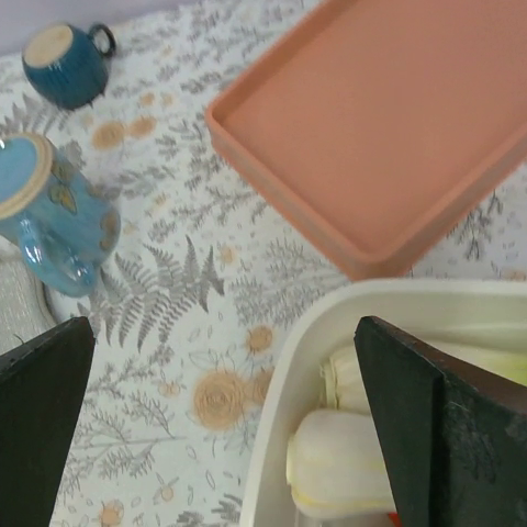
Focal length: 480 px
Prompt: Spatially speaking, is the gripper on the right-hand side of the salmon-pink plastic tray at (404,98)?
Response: No.

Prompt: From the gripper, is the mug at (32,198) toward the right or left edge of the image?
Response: Left.

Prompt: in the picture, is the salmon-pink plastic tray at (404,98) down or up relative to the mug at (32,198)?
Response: Up.

